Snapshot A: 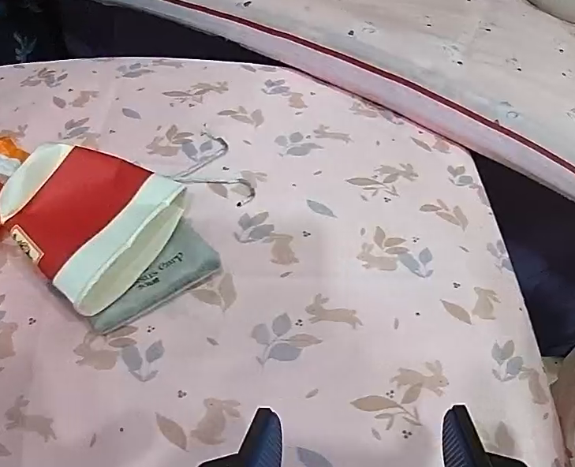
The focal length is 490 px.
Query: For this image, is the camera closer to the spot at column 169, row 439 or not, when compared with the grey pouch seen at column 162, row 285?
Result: yes
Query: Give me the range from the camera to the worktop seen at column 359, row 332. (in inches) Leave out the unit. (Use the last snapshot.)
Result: 9.7
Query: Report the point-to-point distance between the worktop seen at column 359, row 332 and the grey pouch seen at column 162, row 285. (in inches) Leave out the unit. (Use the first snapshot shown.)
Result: 4.2
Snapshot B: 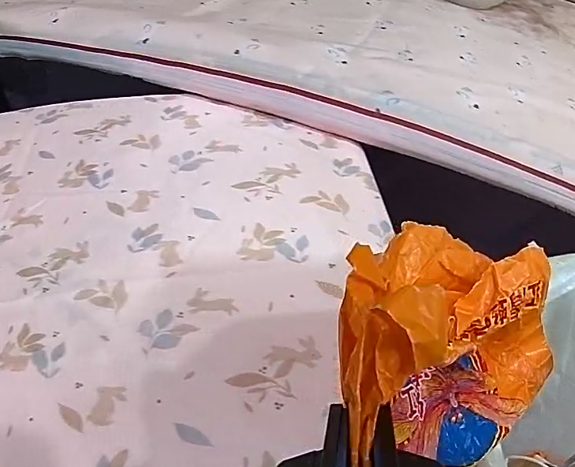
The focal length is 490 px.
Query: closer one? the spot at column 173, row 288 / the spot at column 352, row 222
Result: spot at column 173, row 288
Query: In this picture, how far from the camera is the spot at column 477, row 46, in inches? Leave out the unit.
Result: 20.6
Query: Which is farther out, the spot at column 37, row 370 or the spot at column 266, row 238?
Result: spot at column 266, row 238
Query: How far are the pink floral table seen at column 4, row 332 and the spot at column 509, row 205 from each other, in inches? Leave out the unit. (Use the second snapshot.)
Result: 17.2
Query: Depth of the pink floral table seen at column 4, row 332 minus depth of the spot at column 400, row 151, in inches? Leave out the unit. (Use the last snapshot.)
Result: -5.6
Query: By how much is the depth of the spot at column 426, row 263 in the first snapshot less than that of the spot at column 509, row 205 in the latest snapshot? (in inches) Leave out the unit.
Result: 6.2
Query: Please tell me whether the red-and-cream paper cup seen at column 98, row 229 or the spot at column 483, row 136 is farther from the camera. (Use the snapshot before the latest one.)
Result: spot at column 483, row 136
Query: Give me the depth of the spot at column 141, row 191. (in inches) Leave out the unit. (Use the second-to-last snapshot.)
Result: 9.8
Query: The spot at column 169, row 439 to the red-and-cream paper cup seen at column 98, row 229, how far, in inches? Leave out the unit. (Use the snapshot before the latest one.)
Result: 4.2
